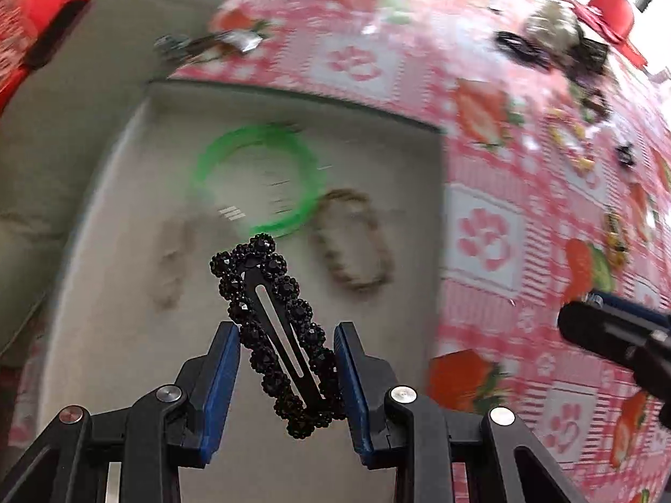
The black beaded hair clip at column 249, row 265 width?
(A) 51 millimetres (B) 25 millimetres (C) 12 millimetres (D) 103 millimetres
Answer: (B)
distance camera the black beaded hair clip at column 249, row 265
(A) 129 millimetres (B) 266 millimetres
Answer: (A)
